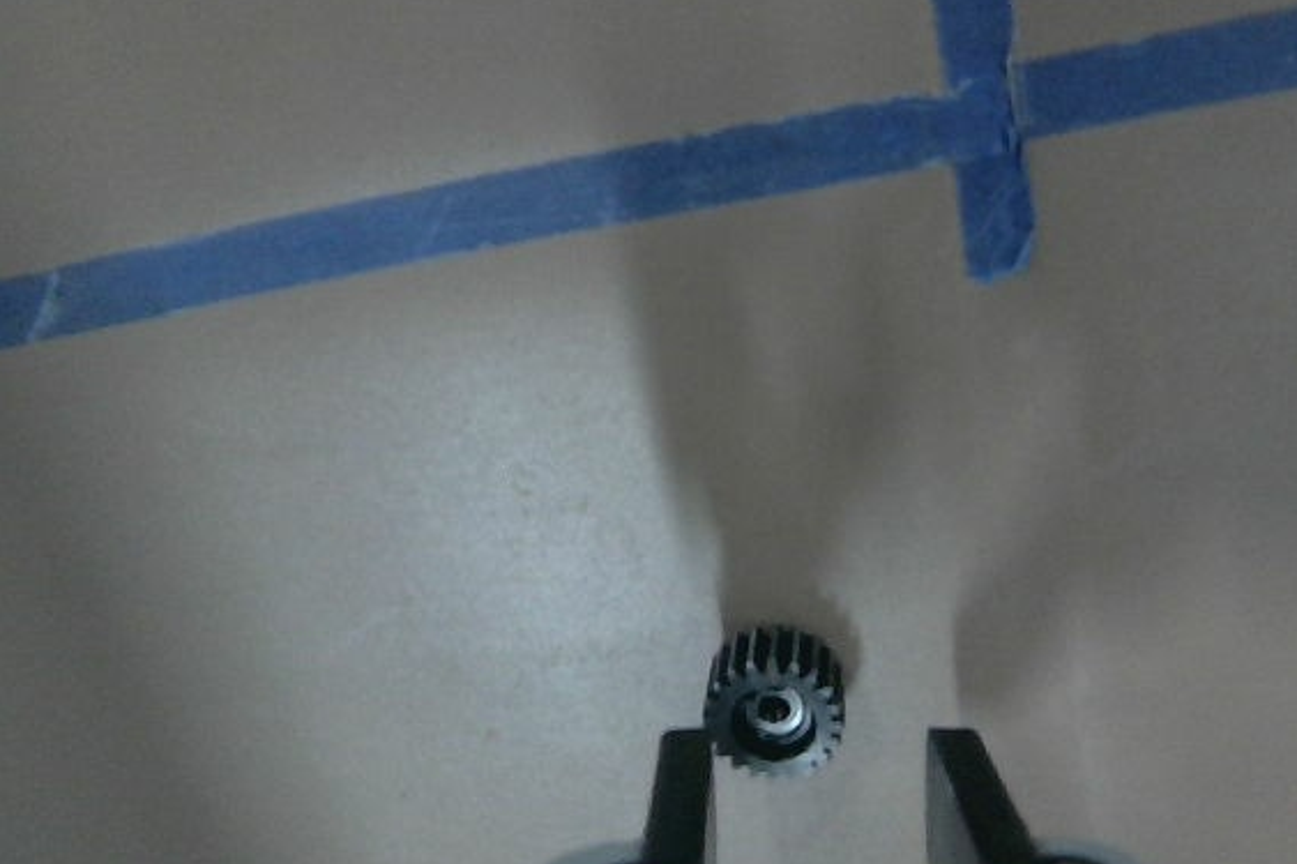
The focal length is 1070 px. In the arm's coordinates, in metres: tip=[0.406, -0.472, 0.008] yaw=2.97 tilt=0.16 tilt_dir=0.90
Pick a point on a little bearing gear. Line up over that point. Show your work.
Little bearing gear: pixel (772, 696)
Going straight down, the gripper lands at: (818, 774)
Error right in the image ≈ -0.007 m
Error up in the image ≈ 0.012 m
Image right, in the arm's axes = (cos(yaw), sin(yaw)) = (cos(2.97), sin(2.97)) = (-0.985, 0.171)
Image up, in the arm's axes = (-sin(yaw), cos(yaw)) = (-0.171, -0.985)
Move = error right · image right + error up · image up = -0.007 · (-0.985, 0.171) + 0.012 · (-0.171, -0.985) = (0.005, -0.013) m
Target = tip + move = (0.406, -0.472) + (0.005, -0.013) = (0.411, -0.485) m
Length of the move = √(0.005² + (-0.013)²) = 0.014 m
Lined up before the move (within 0.02 m)? 0.014 < 0.02, so yes
